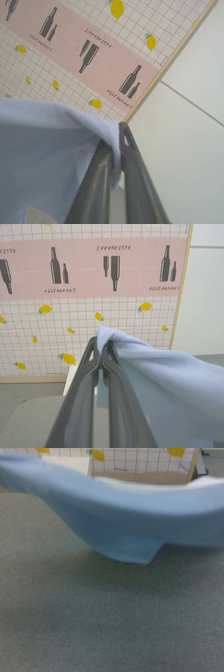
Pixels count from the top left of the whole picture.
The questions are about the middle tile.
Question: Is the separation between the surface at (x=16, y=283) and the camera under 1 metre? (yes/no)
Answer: Yes

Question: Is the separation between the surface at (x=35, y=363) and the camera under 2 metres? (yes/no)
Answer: Yes

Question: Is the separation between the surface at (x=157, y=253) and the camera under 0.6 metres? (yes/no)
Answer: No

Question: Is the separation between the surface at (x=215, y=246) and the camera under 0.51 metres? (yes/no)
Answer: No

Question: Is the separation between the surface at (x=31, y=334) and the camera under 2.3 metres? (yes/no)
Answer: Yes

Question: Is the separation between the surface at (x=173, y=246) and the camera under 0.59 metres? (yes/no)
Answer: No

